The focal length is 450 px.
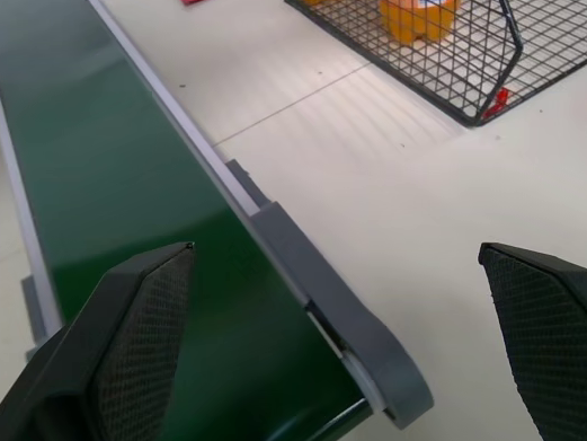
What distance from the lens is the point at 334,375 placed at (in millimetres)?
131

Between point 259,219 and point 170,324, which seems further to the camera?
point 259,219

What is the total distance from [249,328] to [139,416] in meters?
0.074

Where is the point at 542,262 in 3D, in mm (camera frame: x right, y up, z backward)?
(48, -8, -84)

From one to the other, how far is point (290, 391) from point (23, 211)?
0.145 m

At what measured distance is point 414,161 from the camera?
0.273 m

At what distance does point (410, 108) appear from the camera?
304mm

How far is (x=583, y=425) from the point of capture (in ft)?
0.225

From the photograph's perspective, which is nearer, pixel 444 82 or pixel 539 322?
pixel 539 322

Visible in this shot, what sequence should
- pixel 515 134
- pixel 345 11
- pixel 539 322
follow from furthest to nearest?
1. pixel 345 11
2. pixel 515 134
3. pixel 539 322

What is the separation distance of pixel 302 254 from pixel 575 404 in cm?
9.6

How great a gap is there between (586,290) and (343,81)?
28.9 centimetres

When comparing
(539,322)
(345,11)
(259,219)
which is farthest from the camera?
(345,11)

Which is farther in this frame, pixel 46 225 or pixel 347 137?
pixel 347 137

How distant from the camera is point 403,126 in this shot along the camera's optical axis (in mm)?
294

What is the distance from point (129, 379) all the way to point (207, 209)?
0.114 meters

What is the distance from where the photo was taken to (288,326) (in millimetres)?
142

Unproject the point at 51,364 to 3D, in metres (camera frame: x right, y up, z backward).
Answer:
(-0.033, -0.020, -0.061)

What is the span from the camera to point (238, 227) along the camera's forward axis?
0.552ft

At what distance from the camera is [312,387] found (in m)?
0.130

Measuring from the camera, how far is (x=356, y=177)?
27.5 cm

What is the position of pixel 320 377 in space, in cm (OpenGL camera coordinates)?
(0.8, -4.6, -13.1)

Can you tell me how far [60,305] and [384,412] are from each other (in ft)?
0.390
